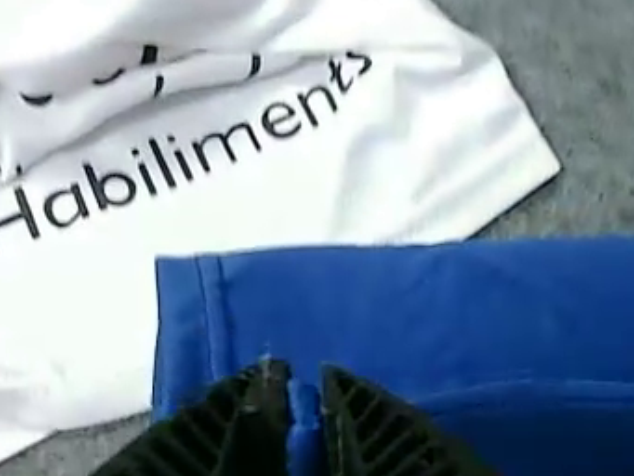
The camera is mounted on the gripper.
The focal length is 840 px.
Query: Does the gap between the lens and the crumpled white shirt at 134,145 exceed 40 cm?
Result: no
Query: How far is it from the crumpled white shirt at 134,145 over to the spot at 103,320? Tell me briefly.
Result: Somewhere around 5.5 cm.
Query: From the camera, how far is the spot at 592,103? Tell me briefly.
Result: I'd say 25.9 cm.
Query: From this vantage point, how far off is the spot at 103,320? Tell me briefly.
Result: Its depth is about 24.4 cm.
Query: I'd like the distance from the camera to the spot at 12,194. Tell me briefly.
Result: The spot at 12,194 sits about 25.7 cm away.
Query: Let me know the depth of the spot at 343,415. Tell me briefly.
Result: About 11.7 cm.
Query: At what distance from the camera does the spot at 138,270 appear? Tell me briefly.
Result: Close to 24.8 cm.
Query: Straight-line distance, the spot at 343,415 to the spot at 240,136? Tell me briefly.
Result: ~15.4 cm
